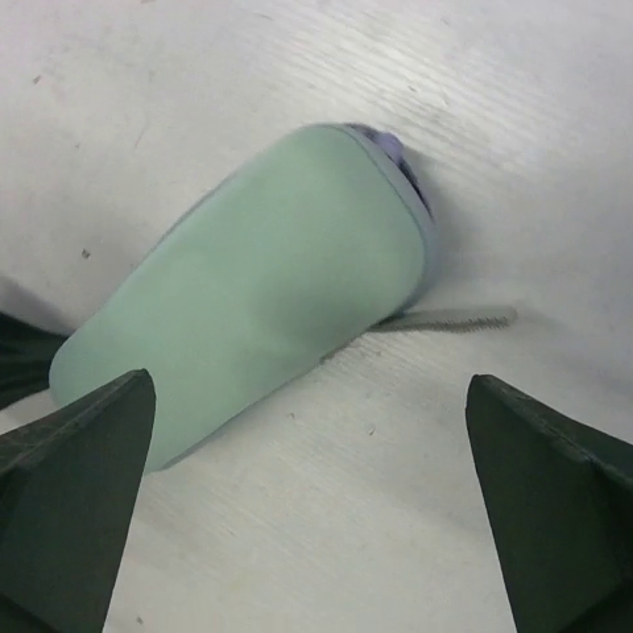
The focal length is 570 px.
[request] How far do I need to slide sideways to line up with the thin grey strap at <443, 318>, in cm?
[reply] 5.4 right
[request] What's the along-axis gap between the gripper tips and the thin grey strap at <443, 318>, in cm?
[reply] 6.8
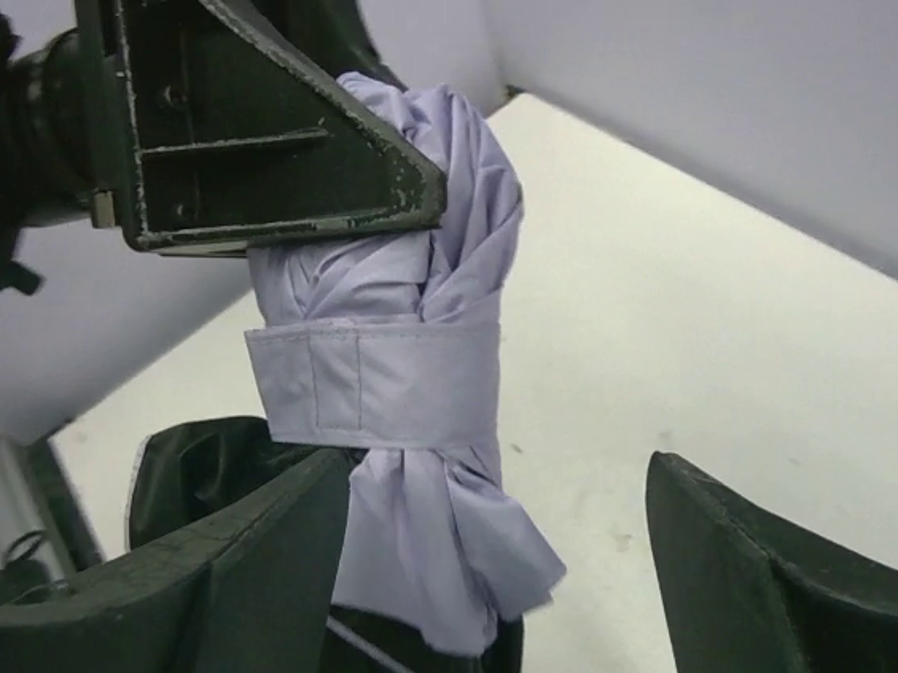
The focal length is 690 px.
[request] How far do I need to slide sideways to line up with the strap at <374, 382>, in cm?
[reply] 2.9 left
[request] What's the along-axis gap between the gripper tips and the strap at <374, 382>, in cm?
[reply] 2.5
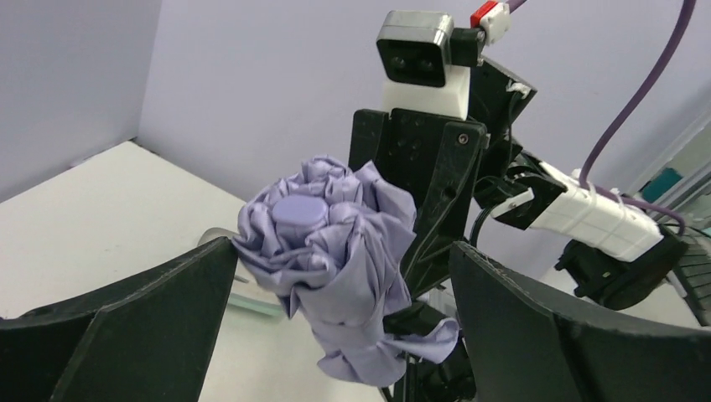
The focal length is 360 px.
[request] How far do I need to slide sideways to line up with the folded umbrella at <335, 250>, in cm?
[reply] 0.1 left
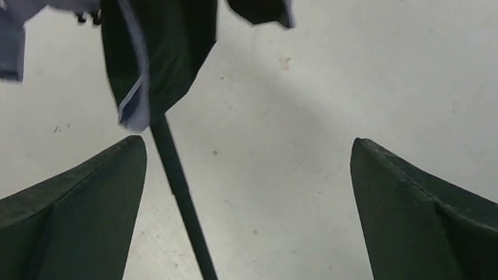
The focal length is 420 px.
[request] How far do I need to slide sideways to line up with the canopy at <159, 10>, in cm?
[reply] 2.4 left
